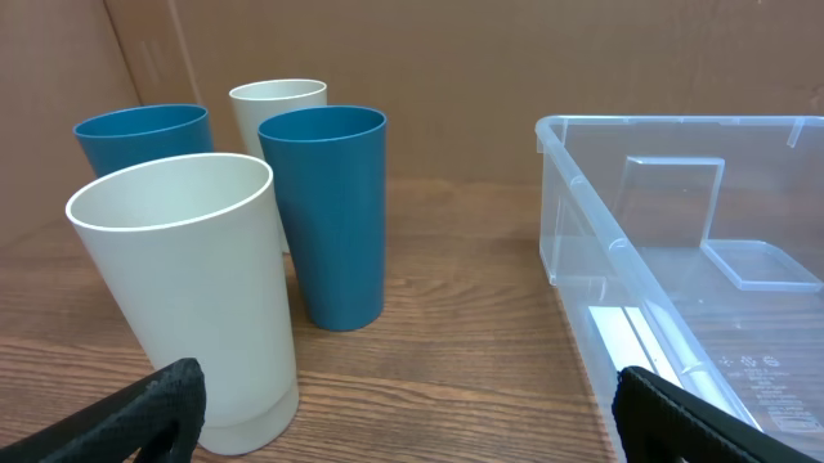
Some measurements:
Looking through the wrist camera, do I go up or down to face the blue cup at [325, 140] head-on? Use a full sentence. The gripper, to aim squarely at the blue cup at [325, 140], must move in the image up.
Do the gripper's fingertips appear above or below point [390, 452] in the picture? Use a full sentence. In the picture, the gripper's fingertips are above point [390, 452].
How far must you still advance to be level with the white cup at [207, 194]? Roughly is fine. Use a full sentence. The white cup at [207, 194] lies ahead of the gripper tips, along the gripper axis, by 16 cm.
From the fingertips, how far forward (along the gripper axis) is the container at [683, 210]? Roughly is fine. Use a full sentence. The approach-axis offset between the TCP and the container at [683, 210] is 31 cm.
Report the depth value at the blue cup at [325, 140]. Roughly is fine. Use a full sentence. In camera coordinates, the blue cup at [325, 140] has a depth of 25 cm.
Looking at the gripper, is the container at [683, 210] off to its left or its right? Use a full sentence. Compared with the jaws, the container at [683, 210] is off to the right.
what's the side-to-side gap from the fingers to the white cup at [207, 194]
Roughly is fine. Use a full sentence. Taken left-right from the claw, the white cup at [207, 194] is located 12 cm left.
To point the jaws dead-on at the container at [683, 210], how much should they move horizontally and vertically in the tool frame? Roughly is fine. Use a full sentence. To center the container at [683, 210] on the tool axis, the gripper moves 27 cm right and 9 cm down.
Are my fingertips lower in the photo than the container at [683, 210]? Yes.
